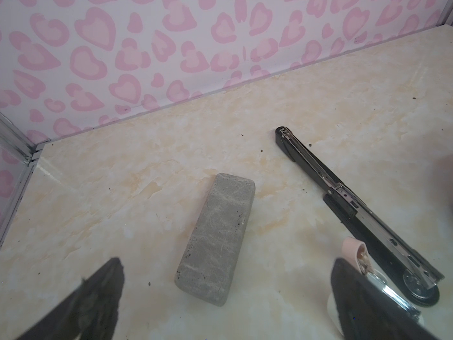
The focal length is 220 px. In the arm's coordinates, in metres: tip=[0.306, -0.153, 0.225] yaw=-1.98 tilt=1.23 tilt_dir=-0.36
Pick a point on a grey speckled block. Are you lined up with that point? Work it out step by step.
Grey speckled block: at (204, 276)
Spot straight below the gripper: (248, 331)
Gap right in the picture ≈ -0.049 m
Gap up in the picture ≈ 0.047 m
Picture right, in the arm's axes = (cos(yaw), sin(yaw)) = (cos(-1.98), sin(-1.98)) = (-0.398, -0.917)
Picture up, in the arm's axes = (-sin(yaw), cos(yaw)) = (0.917, -0.398)
Move = gap right × picture right + gap up × picture up = -0.049 × (-0.398, -0.917) + 0.047 × (0.917, -0.398) = (0.063, 0.026) m
Goal = tip + move = (0.306, -0.153) + (0.063, 0.026) = (0.369, -0.127) m
Distance to move = √(0.063² + 0.026²) = 0.068 m
Lined up (within 0.02 m)? 0.068 ≥ 0.02, so no
